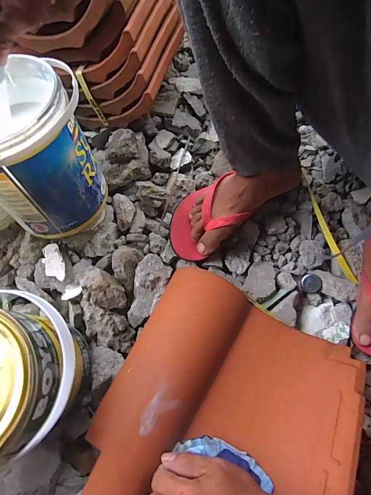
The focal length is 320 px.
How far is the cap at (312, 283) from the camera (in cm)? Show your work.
Edges: (300, 283), (322, 283)
Real span ≈ 3.8 cm
Apparent span = 322 - 300 = 22 px
Depth = focal length * real span / apparent span = 320 * 3.8 / 22 = 55.3 cm
